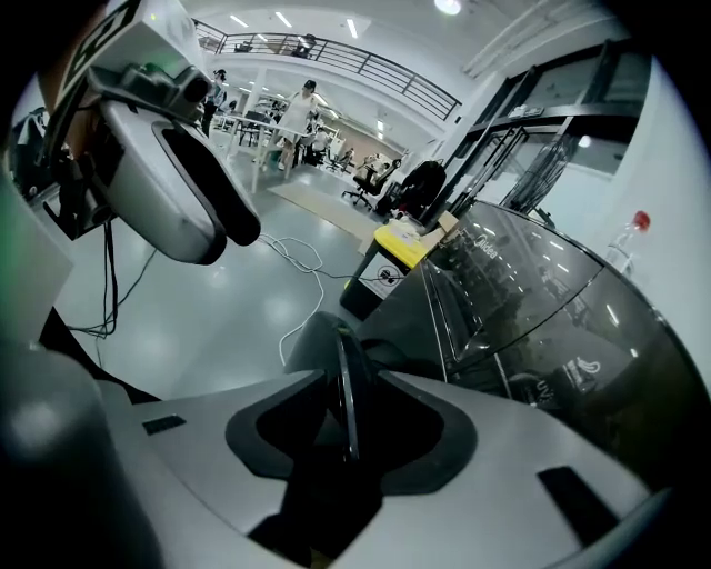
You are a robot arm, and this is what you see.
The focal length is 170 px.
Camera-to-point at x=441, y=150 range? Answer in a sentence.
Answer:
It's roughly 2.69 metres from the lens.
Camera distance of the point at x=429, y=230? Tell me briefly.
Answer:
Roughly 2.40 metres from the viewpoint.
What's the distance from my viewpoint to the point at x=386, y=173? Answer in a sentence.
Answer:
It's 2.72 metres away.
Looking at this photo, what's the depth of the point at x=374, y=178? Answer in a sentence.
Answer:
The camera is 2.91 metres from the point at x=374, y=178.
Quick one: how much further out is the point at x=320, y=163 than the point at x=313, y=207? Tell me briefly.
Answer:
2.00 metres.
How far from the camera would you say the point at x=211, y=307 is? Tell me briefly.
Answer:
Close to 0.67 metres.
